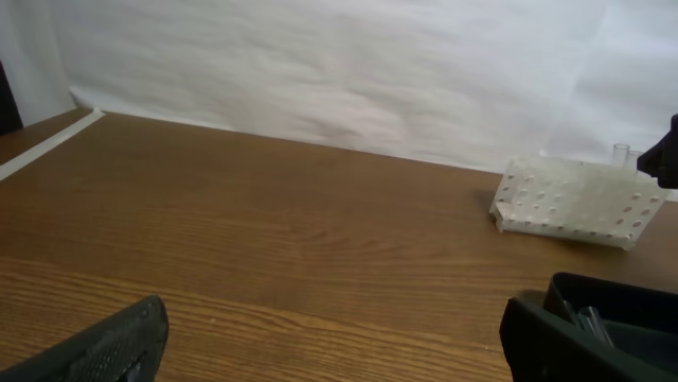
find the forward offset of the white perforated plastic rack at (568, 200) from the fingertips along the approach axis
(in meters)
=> The white perforated plastic rack at (568, 200) is 0.328 m ahead.
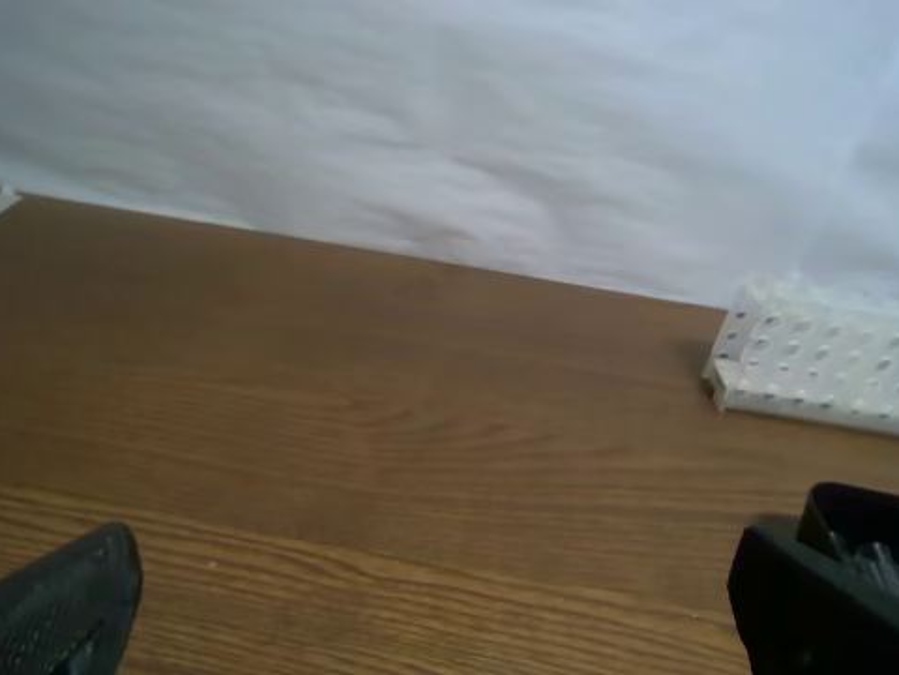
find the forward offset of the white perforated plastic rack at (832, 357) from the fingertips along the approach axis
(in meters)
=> The white perforated plastic rack at (832, 357) is 0.330 m ahead.
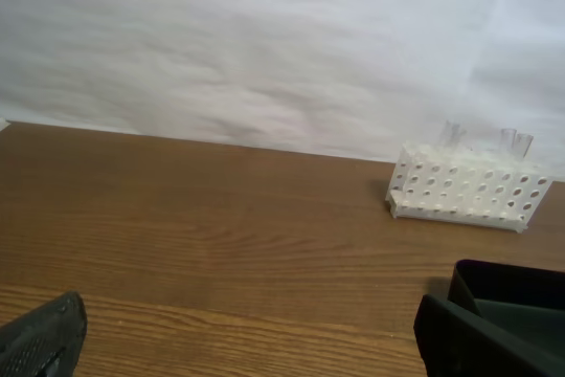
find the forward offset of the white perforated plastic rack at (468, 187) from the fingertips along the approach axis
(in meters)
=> The white perforated plastic rack at (468, 187) is 0.336 m ahead.
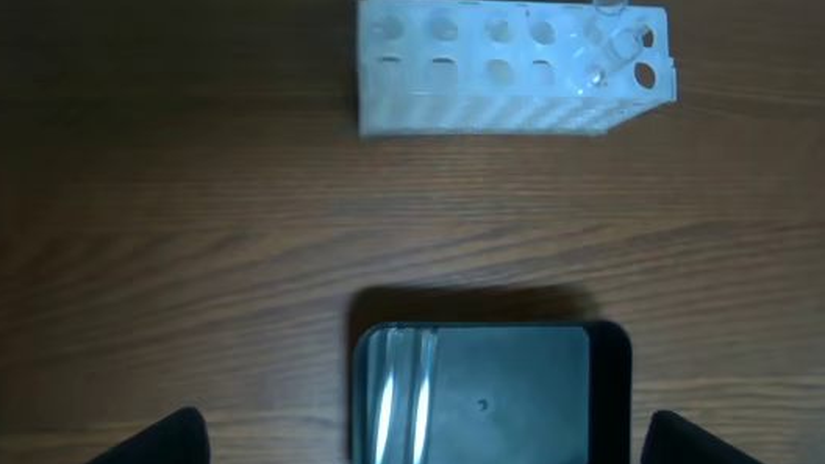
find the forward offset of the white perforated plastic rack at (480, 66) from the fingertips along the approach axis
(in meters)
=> The white perforated plastic rack at (480, 66) is 0.221 m ahead.
